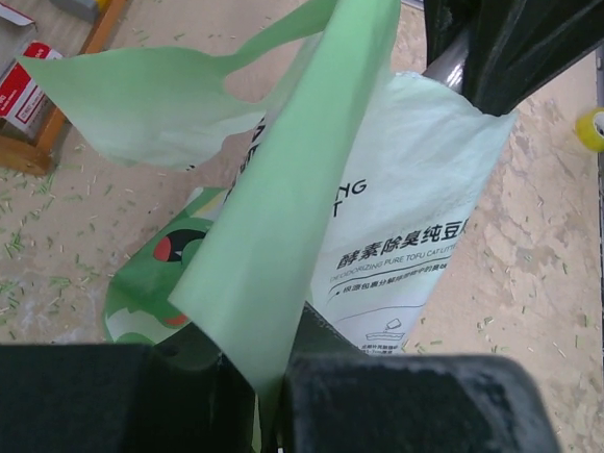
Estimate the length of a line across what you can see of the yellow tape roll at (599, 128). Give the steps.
Real size ≈ 4.9 cm
Opposite edges: (596, 108), (596, 152)
Apparent size = 152 - 108 = 44 px
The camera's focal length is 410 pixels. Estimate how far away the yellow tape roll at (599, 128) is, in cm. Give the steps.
Distance = focal length × real size / apparent size = 410 × 4.9 / 44 = 45.7 cm
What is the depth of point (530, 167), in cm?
42.7
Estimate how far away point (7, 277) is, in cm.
29.9
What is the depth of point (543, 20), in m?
0.15
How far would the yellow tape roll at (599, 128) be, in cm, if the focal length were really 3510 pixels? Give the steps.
Distance = focal length × real size / apparent size = 3510 × 4.9 / 44 = 390.9 cm
